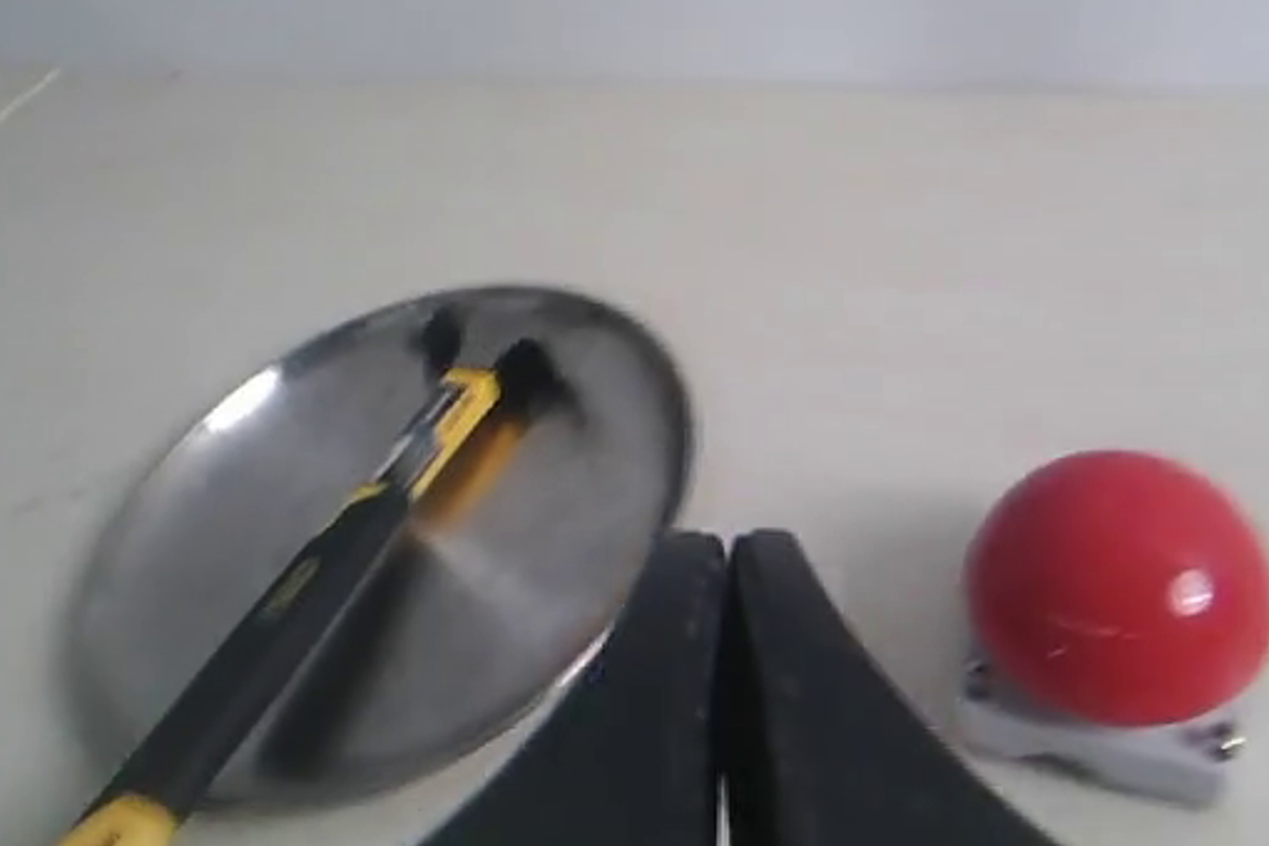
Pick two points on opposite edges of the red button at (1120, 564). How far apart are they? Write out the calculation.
Real size ≈ 8.1 cm
Opposite edges: (1120, 451), (1120, 725)
Size in the image = 725 - 451 = 274 px
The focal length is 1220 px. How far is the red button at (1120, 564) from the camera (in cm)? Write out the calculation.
Distance from the camera = focal length × real size / size in the image = 1220 × 8.1 / 274 = 36.1 cm
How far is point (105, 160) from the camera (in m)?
0.834
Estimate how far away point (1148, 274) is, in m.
0.550
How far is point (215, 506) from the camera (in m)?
0.548
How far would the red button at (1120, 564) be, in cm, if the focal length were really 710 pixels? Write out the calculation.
Distance from the camera = focal length × real size / size in the image = 710 × 8.1 / 274 = 21.0 cm
